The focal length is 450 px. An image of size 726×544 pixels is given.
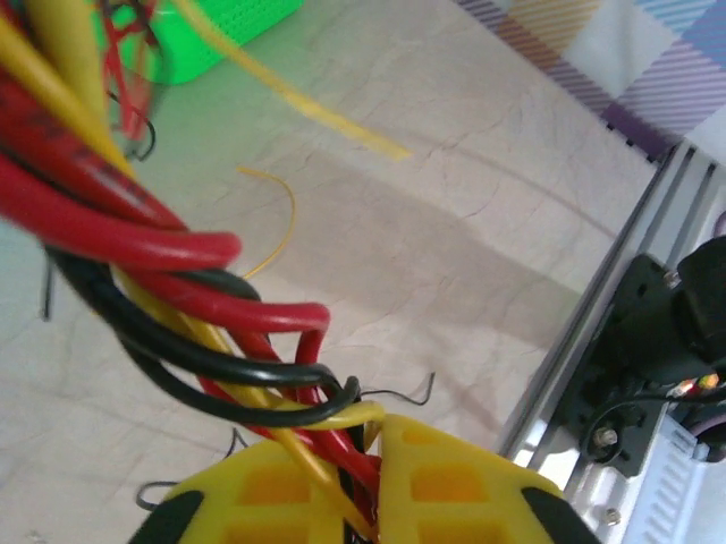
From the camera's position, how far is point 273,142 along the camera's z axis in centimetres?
35.8

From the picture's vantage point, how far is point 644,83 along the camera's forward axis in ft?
1.691

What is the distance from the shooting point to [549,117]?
472 millimetres

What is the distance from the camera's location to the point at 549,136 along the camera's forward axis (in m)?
0.458

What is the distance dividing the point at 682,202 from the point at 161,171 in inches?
20.25

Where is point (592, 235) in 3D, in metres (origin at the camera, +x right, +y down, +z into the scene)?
(0.221, -0.036, 0.414)

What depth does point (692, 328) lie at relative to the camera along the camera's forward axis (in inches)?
11.04

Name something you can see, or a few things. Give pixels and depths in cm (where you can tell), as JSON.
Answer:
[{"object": "cables", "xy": [171, 243]}, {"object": "metal rail", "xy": [583, 322], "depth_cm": 36.8}]

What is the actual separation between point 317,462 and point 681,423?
39.7cm

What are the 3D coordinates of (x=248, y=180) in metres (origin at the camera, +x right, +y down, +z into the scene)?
(-0.081, -0.070, 0.337)

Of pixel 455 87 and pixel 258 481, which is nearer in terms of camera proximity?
pixel 258 481

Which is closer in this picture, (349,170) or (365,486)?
(365,486)

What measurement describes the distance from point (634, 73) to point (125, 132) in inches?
21.48

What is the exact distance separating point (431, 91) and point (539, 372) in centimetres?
28.2

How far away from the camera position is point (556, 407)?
1.074ft

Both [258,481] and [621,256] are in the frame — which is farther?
[621,256]

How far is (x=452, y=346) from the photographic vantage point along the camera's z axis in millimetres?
325

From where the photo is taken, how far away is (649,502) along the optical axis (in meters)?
0.315
